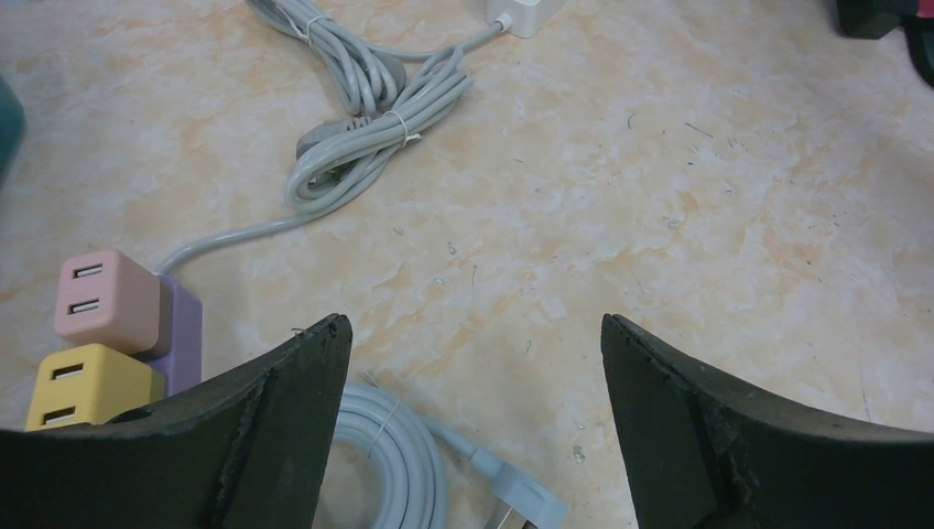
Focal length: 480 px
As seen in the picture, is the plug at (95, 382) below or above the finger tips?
below
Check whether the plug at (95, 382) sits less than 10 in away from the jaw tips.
yep
